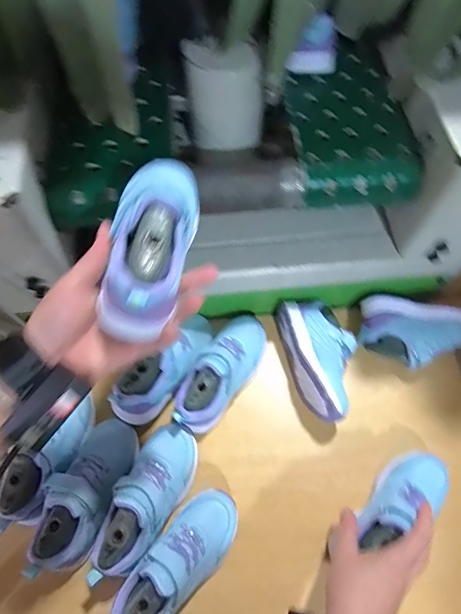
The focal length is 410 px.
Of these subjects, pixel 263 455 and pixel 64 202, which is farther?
pixel 263 455

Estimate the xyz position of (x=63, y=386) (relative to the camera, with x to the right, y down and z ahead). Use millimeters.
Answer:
(-123, 58, 303)

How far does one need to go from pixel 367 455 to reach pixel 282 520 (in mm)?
144

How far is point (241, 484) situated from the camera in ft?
1.805

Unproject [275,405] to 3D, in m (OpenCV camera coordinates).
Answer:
(0.066, 0.143, 0.596)

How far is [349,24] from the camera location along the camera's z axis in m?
0.480

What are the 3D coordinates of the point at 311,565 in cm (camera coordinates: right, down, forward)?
(10.0, 31.9, 50.6)

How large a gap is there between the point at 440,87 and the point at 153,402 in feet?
1.635

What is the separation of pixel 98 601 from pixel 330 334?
1.440ft

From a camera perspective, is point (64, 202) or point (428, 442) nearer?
point (64, 202)

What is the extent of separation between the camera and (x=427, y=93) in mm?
445

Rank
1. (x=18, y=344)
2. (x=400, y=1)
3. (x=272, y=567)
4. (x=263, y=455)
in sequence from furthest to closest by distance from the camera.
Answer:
(x=263, y=455) → (x=272, y=567) → (x=400, y=1) → (x=18, y=344)

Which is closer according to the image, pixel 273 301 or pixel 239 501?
pixel 239 501

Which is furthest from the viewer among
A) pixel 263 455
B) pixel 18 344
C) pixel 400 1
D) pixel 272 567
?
pixel 263 455

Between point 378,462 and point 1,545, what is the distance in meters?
0.491

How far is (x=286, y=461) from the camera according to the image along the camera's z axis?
1.854ft

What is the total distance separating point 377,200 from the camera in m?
0.483

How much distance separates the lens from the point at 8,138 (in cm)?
40.7

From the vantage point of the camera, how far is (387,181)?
0.473 metres

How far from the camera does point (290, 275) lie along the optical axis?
1.809ft

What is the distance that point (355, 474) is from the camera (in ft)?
1.813

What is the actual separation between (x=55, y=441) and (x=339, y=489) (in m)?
0.369

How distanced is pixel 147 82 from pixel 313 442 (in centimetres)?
52.3
